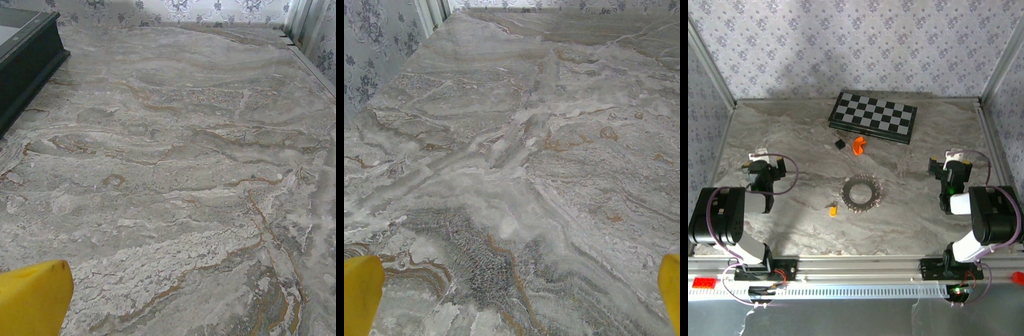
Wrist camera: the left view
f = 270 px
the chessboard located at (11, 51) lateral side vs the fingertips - left
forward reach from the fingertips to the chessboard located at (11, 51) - 16.6cm
